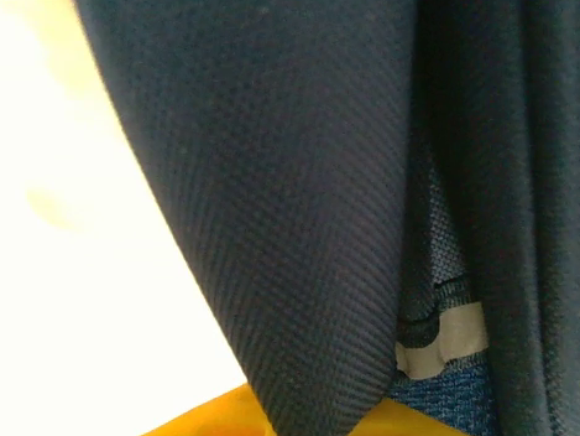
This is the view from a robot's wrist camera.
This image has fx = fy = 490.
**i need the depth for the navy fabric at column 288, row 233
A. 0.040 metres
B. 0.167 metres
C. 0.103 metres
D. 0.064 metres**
D.

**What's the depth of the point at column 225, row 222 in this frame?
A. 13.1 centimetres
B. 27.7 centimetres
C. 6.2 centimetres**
C.

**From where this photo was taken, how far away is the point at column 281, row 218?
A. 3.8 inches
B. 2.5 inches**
B.

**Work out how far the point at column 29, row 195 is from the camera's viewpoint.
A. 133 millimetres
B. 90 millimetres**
A.

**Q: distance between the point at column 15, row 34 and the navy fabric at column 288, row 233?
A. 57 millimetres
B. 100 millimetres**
B.

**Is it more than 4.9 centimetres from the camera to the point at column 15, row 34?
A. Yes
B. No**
A.

